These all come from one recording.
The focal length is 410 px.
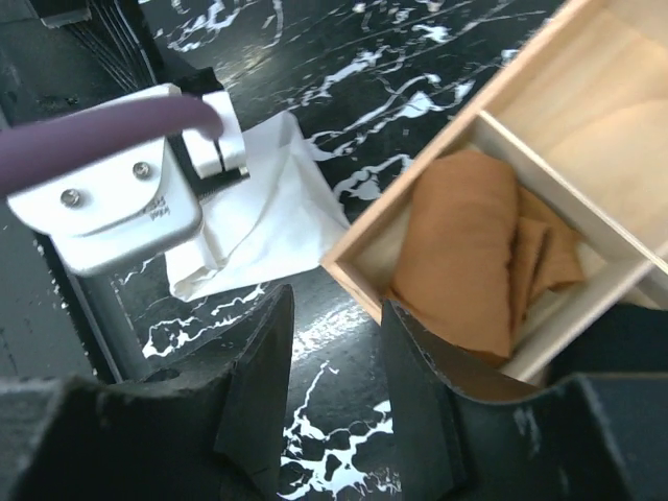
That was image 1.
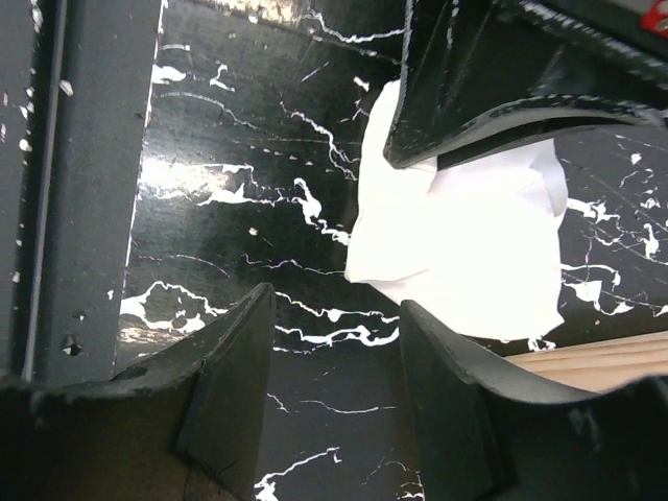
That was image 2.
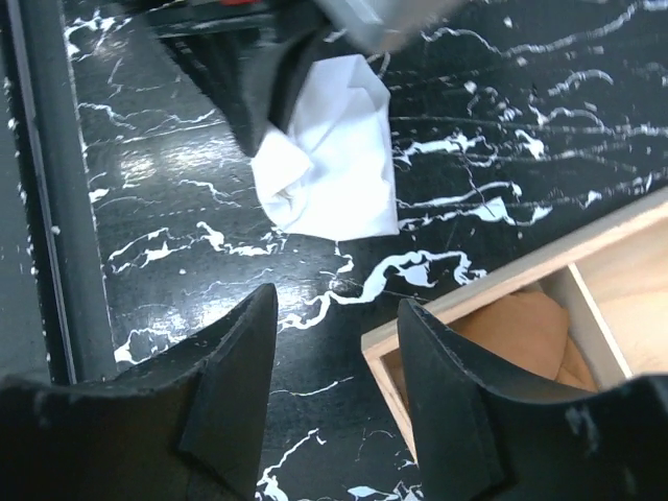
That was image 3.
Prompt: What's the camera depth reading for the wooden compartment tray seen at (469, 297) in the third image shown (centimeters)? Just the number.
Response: 20.8

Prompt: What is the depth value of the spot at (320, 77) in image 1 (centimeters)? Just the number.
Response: 27.6

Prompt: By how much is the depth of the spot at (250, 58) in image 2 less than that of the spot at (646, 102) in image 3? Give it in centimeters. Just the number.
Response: 7.4

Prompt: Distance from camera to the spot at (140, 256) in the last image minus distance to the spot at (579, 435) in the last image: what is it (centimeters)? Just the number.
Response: 22.2

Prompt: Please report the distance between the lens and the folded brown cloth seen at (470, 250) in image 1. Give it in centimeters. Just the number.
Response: 20.2

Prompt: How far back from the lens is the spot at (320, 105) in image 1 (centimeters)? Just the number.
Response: 27.5

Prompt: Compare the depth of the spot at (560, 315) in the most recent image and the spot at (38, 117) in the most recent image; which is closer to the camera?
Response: spot at (560, 315) in the most recent image

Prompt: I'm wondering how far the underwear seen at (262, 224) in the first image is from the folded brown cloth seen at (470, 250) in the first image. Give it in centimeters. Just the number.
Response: 13.8

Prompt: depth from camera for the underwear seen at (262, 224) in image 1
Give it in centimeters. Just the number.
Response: 27.3

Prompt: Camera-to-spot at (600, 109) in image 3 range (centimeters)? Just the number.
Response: 25.5

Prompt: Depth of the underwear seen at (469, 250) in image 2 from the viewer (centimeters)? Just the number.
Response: 21.3

